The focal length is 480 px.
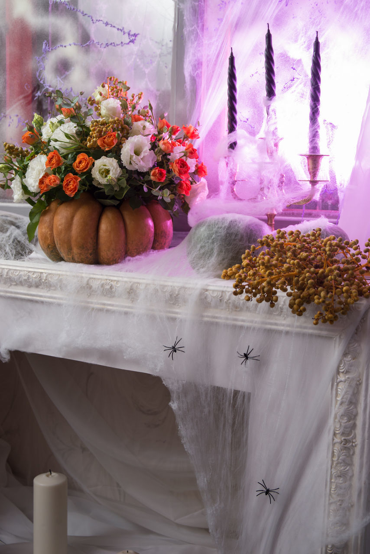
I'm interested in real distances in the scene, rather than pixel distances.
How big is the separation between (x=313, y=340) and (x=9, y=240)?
0.83 m

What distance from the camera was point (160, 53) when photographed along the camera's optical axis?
1.34 meters

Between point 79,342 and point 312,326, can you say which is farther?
point 79,342

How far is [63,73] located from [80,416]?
3.49 ft

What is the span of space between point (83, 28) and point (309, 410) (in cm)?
128

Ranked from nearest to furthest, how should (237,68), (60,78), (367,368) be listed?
(367,368)
(237,68)
(60,78)

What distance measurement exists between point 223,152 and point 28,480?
50.3 inches

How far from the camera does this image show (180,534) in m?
1.31

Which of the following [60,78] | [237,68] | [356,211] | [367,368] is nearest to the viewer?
[367,368]

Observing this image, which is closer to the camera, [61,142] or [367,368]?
[367,368]

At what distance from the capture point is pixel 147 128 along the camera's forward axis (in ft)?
3.74

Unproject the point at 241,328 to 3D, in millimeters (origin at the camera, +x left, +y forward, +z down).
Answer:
(-106, 886, 96)

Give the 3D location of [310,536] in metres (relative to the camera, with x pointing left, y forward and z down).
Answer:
(-0.22, 0.83, 0.45)

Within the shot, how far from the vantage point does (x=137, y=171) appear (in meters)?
1.11

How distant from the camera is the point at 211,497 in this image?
953mm

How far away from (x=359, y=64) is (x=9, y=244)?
96 cm

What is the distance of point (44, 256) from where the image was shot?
48.1 inches

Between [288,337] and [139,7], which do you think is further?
[139,7]

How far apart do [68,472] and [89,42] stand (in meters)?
1.34

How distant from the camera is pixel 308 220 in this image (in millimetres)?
1139

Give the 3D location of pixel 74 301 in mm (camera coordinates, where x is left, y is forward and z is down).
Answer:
(243, 1051, 54)

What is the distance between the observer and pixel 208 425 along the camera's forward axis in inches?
37.1

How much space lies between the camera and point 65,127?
1095 mm
